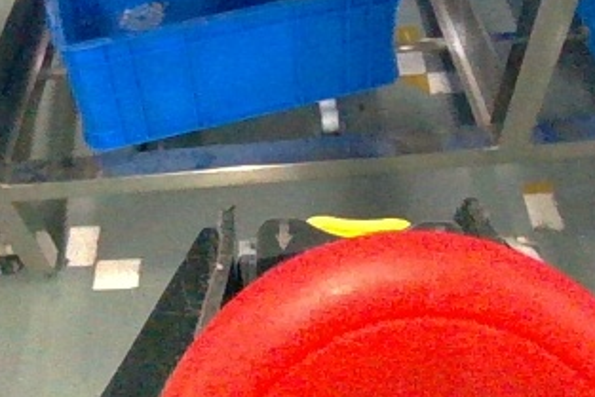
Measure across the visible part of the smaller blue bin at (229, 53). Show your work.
Real size ≈ 41.9 cm
Edges: (57, 45), (395, 61)
Size in pixels = sqrt((395 - 57)^2 + (61 - 45)^2) = 338 px
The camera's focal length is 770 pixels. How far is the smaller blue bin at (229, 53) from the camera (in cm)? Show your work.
Depth = focal length * real size / size in pixels = 770 * 41.9 / 338 = 95.5 cm
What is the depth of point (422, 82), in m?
1.337
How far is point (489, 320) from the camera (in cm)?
6.1
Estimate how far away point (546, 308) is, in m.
0.061
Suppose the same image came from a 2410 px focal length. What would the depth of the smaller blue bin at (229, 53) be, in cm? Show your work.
Depth = focal length * real size / size in pixels = 2410 * 41.9 / 338 = 298.8 cm
